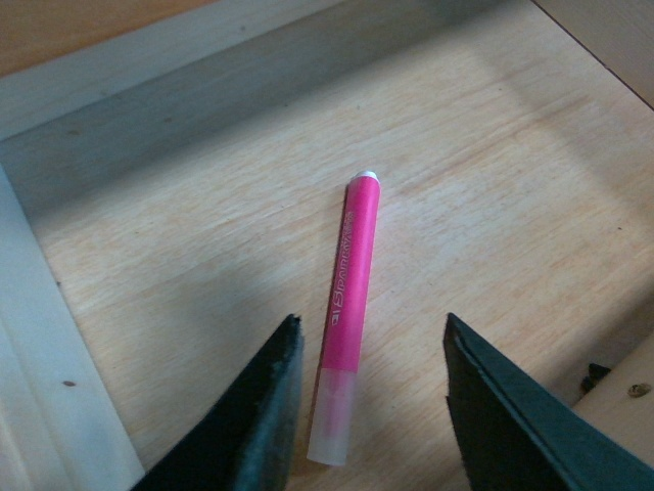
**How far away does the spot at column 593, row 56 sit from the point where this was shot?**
Roughly 27.8 centimetres

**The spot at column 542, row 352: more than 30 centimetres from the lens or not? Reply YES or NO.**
NO

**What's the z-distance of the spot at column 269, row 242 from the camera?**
Roughly 20.9 centimetres

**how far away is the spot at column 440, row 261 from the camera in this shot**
Roughly 21.2 centimetres

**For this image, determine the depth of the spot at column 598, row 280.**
Roughly 21.7 centimetres

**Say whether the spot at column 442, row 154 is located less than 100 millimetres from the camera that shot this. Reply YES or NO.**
NO

